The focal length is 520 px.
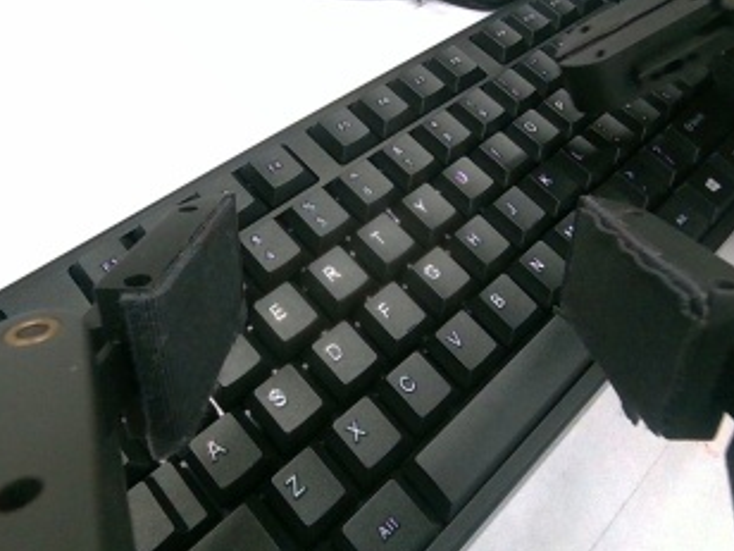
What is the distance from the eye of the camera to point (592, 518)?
5.64 inches

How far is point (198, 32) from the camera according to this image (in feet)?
0.732

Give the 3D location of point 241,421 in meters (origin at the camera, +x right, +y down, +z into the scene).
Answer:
(-0.031, 0.036, 0.128)

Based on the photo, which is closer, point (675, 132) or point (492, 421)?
point (492, 421)

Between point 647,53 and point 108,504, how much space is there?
0.570 feet

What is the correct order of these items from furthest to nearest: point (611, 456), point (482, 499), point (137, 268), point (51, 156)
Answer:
point (51, 156) → point (611, 456) → point (482, 499) → point (137, 268)

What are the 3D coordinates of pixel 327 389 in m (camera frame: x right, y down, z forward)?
(-0.010, 0.030, 0.135)

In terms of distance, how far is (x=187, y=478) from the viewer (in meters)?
0.120

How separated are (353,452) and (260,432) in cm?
2.4

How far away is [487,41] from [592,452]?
0.516 feet

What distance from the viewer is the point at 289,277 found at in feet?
0.490

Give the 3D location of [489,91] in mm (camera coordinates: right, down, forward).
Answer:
(47, -70, 196)

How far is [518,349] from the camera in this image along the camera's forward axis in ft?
0.489

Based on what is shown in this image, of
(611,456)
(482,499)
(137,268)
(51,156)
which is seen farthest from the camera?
(51,156)

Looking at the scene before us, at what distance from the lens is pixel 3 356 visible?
0.069 m

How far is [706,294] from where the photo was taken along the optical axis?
0.062 m

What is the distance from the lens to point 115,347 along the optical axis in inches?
3.02

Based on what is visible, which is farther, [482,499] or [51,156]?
[51,156]

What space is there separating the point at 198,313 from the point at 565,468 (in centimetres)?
11.6

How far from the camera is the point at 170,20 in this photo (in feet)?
0.736

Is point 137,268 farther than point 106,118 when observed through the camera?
No

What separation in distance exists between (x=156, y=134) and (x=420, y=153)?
0.098m

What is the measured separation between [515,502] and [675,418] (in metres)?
0.088
